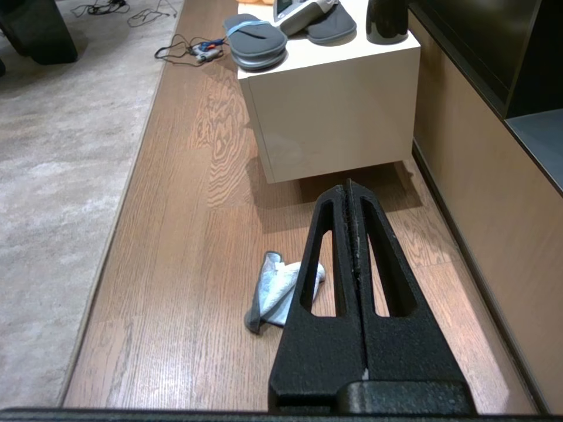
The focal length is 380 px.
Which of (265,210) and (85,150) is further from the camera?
(85,150)

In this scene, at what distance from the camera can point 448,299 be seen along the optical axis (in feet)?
2.570

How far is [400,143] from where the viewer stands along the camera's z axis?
2.988ft

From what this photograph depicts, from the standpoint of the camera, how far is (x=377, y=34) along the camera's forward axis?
763 mm

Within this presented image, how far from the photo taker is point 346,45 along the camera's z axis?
30.98 inches

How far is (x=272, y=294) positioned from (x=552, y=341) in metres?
0.511

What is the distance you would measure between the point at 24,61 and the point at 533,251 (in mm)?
2436

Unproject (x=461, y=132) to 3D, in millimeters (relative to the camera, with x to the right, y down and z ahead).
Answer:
(371, -163, 752)

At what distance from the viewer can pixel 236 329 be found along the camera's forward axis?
83.2 cm

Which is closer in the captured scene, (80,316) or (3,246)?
(80,316)

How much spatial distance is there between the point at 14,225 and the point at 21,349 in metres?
0.454

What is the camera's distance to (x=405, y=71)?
2.558 feet

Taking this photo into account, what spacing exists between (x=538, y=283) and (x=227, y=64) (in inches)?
60.64

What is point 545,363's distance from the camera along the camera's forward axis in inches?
22.61

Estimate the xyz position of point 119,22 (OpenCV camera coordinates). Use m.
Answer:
(-0.939, -1.099, 2.264)

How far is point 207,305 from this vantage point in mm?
888

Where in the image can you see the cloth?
[275, 289]

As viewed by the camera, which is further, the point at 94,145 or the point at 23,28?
the point at 23,28
